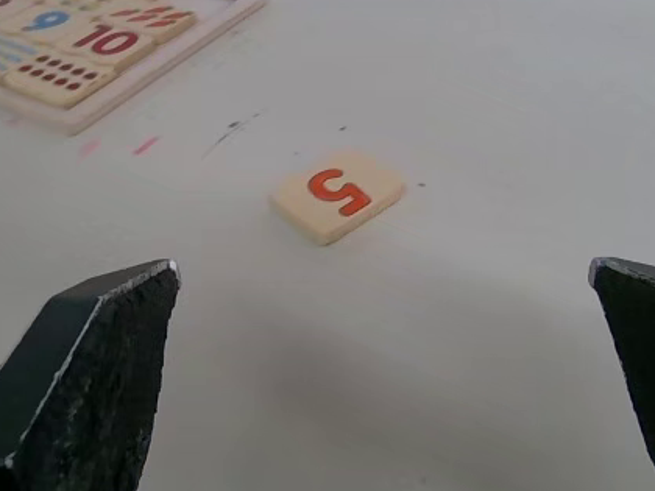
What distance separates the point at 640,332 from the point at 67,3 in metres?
0.287

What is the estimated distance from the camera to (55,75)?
23.6cm

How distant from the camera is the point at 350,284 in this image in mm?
164

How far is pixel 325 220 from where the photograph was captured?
17.8 cm

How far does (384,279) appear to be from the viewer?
165mm

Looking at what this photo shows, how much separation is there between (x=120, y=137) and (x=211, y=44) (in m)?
0.074

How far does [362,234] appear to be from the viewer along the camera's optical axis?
178mm

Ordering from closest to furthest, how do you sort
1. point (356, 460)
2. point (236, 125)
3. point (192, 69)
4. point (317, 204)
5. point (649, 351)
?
1. point (649, 351)
2. point (356, 460)
3. point (317, 204)
4. point (236, 125)
5. point (192, 69)

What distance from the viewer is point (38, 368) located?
0.209 ft

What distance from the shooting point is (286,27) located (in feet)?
0.905

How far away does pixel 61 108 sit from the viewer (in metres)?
0.223

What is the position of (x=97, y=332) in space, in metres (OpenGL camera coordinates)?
(-0.027, -0.010, -0.071)

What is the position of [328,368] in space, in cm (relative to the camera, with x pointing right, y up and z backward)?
(0.0, -2.8, -14.0)

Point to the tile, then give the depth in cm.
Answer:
(337, 194), 18.6 cm

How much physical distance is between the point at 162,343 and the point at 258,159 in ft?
0.390

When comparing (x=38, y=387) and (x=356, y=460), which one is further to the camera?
(x=356, y=460)

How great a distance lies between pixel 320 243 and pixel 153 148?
75 millimetres

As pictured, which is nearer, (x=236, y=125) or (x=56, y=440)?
(x=56, y=440)
